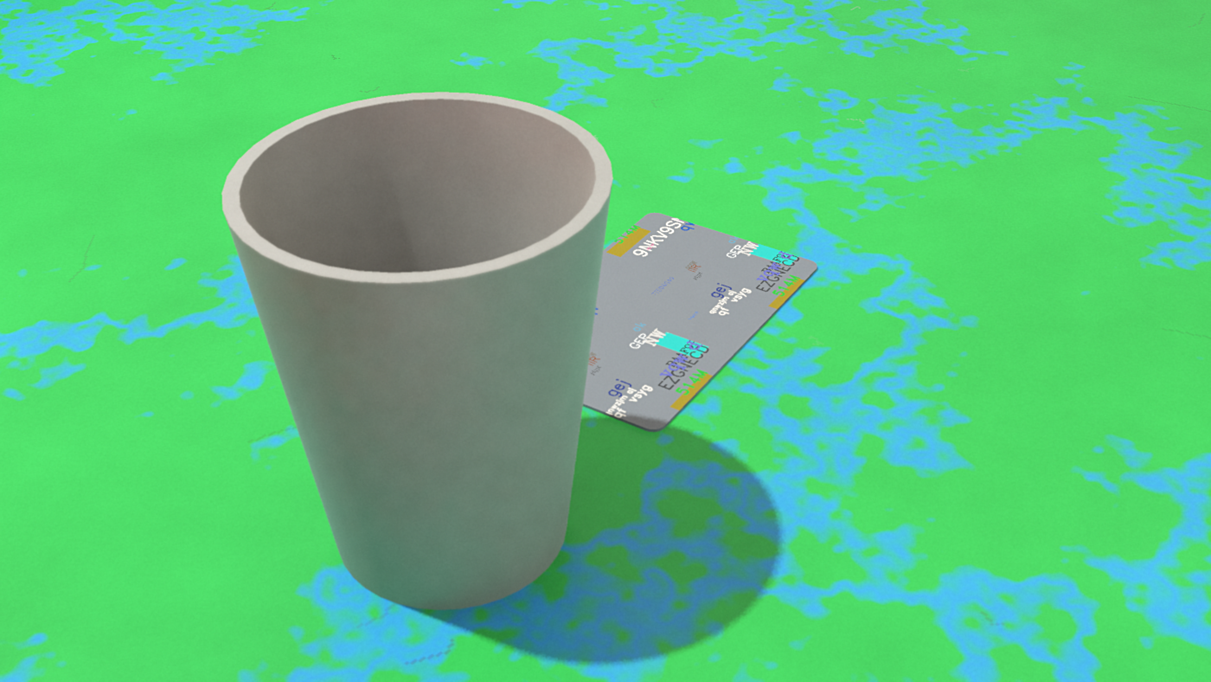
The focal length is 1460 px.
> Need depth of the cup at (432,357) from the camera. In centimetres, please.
24.7
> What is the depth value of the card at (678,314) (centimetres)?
37.7
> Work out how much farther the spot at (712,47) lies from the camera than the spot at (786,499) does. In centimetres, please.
19.5
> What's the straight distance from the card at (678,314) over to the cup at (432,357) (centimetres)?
13.9
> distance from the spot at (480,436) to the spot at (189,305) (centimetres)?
15.2
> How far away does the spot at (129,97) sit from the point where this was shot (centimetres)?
48.6
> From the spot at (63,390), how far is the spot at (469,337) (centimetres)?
15.4
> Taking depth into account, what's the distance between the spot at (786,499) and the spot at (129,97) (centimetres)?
28.4
